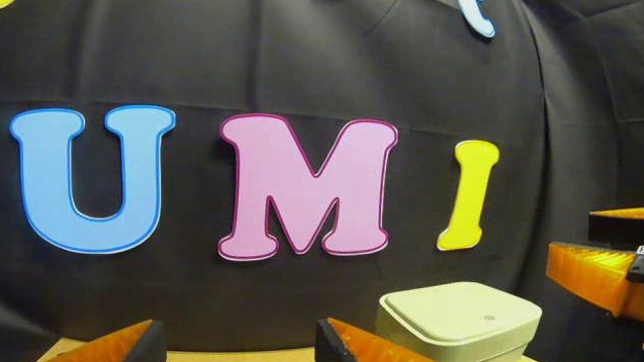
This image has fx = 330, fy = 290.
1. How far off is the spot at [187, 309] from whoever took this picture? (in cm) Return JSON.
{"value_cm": 56.8}
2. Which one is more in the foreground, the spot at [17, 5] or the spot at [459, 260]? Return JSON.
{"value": "spot at [17, 5]"}
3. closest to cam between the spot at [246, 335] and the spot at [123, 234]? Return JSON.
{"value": "spot at [123, 234]"}
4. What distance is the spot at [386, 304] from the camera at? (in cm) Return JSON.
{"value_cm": 45.9}
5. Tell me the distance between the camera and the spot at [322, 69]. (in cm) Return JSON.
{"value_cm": 62.2}
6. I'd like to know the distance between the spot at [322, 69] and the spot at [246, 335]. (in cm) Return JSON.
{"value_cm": 65.6}
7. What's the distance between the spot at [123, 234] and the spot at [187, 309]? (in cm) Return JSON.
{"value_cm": 22.4}
